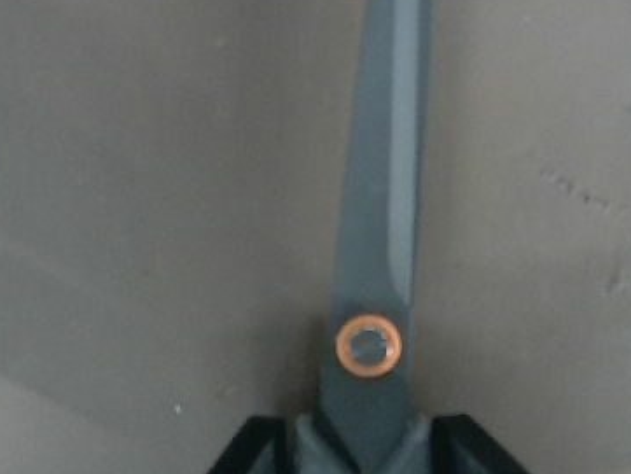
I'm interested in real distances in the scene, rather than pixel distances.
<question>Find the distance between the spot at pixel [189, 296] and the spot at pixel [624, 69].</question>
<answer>8.3cm</answer>
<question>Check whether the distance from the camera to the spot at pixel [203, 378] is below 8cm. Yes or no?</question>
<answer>no</answer>
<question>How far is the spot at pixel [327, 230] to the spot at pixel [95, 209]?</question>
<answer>4.0cm</answer>
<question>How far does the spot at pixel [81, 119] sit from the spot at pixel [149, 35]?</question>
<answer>1.8cm</answer>
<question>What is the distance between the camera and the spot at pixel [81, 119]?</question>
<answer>13.7cm</answer>
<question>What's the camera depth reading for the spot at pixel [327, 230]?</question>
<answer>14.2cm</answer>
